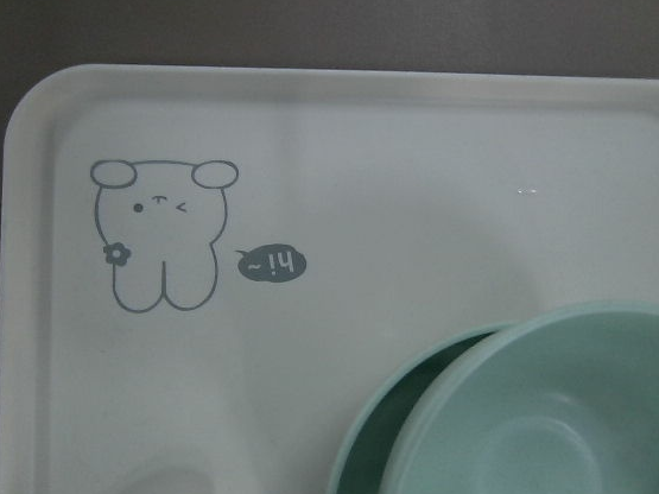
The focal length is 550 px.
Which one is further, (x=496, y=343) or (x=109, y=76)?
(x=109, y=76)

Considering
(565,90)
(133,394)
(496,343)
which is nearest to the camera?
(496,343)

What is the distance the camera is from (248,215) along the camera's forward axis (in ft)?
0.772

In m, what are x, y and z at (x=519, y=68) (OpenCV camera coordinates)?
(0.087, -0.082, 0.252)

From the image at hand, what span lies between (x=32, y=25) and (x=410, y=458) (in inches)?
9.01

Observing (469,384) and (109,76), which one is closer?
(469,384)

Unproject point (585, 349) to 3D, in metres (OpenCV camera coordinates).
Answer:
(0.090, 0.036, 0.192)

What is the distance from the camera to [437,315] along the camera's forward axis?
9.44 inches

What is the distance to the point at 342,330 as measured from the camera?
23.6cm

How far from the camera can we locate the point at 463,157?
0.246 m

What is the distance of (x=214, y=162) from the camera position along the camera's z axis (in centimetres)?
23.6

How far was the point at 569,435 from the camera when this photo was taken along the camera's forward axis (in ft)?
0.682

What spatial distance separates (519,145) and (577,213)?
0.041 m

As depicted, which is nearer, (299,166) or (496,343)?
(496,343)

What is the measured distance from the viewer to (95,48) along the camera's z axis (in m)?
0.235

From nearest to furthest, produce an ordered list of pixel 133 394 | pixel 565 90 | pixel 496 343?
pixel 496 343, pixel 133 394, pixel 565 90

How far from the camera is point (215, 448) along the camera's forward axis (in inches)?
8.95

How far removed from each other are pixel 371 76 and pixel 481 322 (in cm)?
11.8

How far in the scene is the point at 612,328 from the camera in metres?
0.187

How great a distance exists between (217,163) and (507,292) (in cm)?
13.8

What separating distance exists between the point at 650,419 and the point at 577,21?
0.584 feet

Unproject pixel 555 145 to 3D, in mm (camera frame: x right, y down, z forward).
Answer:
(103, -46, 250)

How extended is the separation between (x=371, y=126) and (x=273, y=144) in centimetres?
4.3
